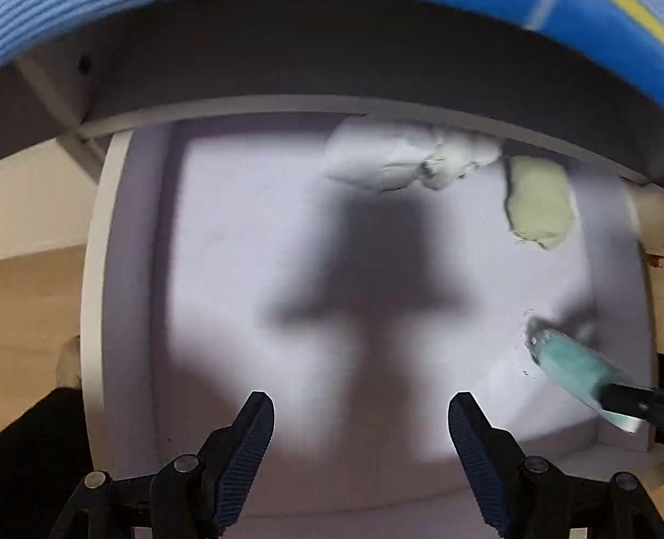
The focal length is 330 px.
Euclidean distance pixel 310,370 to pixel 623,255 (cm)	31.6
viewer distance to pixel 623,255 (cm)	23.8
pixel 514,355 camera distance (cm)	25.2
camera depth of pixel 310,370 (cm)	23.3
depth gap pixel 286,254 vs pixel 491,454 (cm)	18.0
